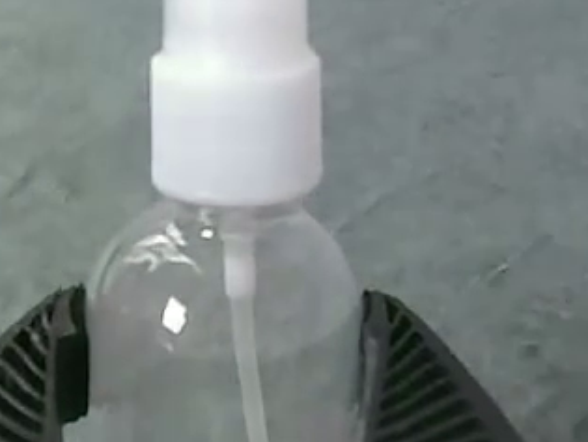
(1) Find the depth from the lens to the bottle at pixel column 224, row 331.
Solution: Approximately 5 inches.
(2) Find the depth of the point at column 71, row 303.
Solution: Approximately 5 inches.
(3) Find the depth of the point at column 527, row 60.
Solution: Approximately 16 inches.
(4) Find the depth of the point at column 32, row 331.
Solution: Approximately 5 inches.
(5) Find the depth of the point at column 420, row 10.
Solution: Approximately 16 inches.
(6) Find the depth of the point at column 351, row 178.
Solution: Approximately 14 inches.
